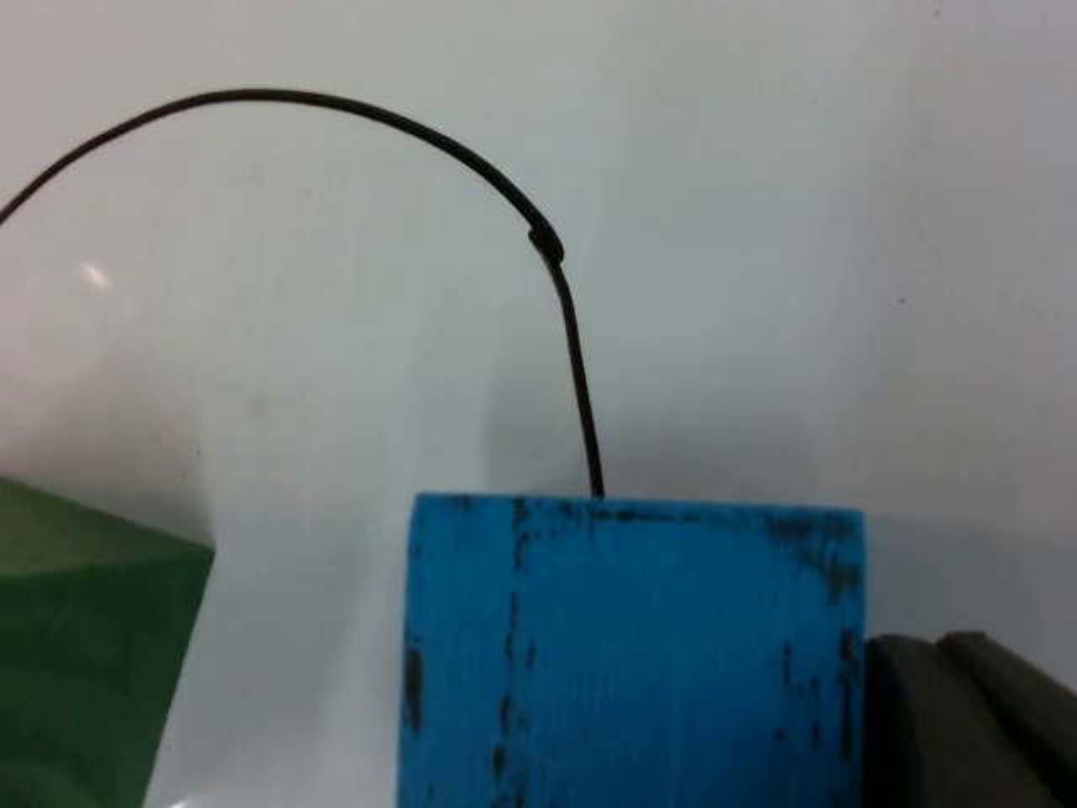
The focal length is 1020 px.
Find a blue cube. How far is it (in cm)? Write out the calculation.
Position in the image: (631, 647)
Edge pixels: (403, 650), (864, 663)
Apparent size = sqrt((864 - 403)^2 + (663 - 650)^2) = 461 px
Real size: about 4.4 cm
Depth = focal length * real size / apparent size = 1020 * 4.4 / 461 = 9.7 cm
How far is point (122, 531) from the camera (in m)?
0.171
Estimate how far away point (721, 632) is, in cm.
9.7
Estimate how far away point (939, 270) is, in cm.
15.7
